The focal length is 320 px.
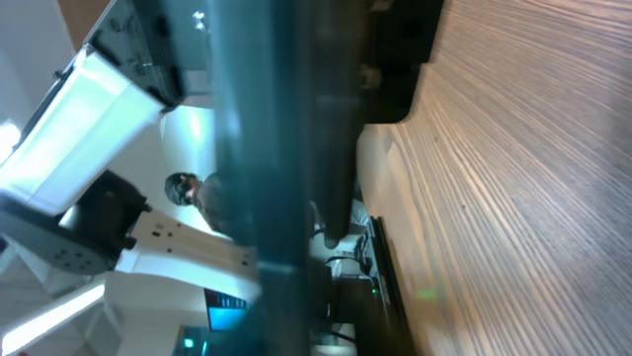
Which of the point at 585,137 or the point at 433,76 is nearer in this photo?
the point at 585,137

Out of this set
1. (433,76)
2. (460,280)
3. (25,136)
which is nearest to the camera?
(25,136)

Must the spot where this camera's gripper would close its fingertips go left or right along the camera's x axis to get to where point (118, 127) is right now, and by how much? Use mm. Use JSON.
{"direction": "left", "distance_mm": 133}

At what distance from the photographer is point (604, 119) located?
0.592 feet

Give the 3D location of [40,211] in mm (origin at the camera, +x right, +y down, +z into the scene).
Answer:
(-237, 29, 277)

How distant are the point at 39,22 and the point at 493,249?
2936mm

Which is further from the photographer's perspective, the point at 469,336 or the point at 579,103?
the point at 469,336

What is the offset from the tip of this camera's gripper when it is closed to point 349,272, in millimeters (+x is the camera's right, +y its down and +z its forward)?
(59, 120, 426)

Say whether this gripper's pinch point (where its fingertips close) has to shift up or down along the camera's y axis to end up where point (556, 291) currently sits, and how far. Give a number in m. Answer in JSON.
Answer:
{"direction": "down", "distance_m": 0.037}

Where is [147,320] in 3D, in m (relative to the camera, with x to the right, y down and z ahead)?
(-2.005, 1.741, 3.855)

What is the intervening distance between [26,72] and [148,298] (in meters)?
2.640

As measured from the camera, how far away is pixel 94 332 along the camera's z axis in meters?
3.372

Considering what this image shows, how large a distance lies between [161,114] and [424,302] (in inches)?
13.29

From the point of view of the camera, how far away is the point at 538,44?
234 millimetres

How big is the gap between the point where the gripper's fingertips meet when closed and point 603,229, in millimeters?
179

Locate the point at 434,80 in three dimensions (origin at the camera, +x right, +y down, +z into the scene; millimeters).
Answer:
(154, -121, 401)

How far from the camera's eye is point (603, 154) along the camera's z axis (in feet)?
0.587

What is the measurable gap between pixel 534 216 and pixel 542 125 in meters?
0.064

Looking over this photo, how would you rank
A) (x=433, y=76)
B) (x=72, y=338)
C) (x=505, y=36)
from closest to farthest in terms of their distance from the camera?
(x=505, y=36) → (x=433, y=76) → (x=72, y=338)

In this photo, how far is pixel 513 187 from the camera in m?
0.246

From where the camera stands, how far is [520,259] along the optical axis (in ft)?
0.758

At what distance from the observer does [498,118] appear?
27.3 centimetres

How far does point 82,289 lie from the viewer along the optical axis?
292.8cm

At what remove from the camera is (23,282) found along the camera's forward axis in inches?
97.89

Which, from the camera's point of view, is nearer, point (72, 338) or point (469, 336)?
point (469, 336)

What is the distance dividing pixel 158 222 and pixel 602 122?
1.246 feet

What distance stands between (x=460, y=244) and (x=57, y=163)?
355mm
